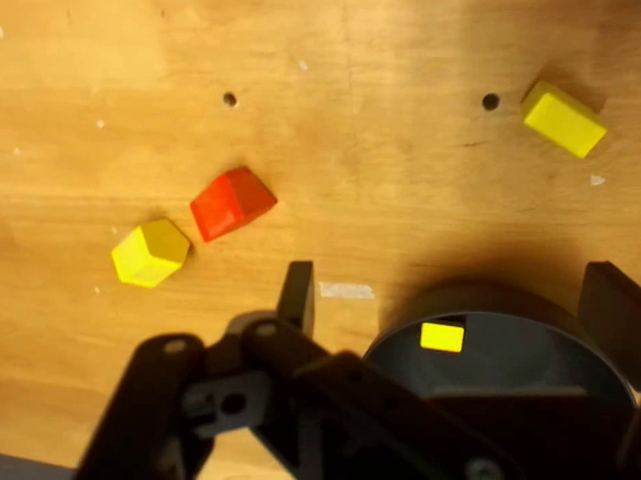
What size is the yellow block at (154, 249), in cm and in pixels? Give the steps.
Actual size ≈ 5.5 cm
Edge pixels: (121, 282), (177, 228)
Apparent size = √((177 - 121)² + (282 - 228)²) = 78 px
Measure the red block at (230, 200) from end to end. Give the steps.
Actual size ≈ 5.1 cm
Edge pixels: (194, 219), (264, 184)
Apparent size = √((264 - 194)² + (219 - 184)²) = 78 px
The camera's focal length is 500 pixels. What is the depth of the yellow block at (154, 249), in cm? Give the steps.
Depth = focal length · actual size / apparent size = 500 · 5.5 / 78 = 35.3 cm
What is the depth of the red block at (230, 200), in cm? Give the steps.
Depth = focal length · actual size / apparent size = 500 · 5.1 / 78 = 32.7 cm
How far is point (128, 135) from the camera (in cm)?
34.5
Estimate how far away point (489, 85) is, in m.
0.274
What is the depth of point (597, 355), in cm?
28.9
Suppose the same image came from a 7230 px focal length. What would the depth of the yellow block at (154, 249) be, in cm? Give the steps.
Depth = focal length · actual size / apparent size = 7230 · 5.5 / 78 = 509.8 cm
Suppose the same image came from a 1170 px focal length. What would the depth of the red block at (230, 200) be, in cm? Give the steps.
Depth = focal length · actual size / apparent size = 1170 · 5.1 / 78 = 76.5 cm
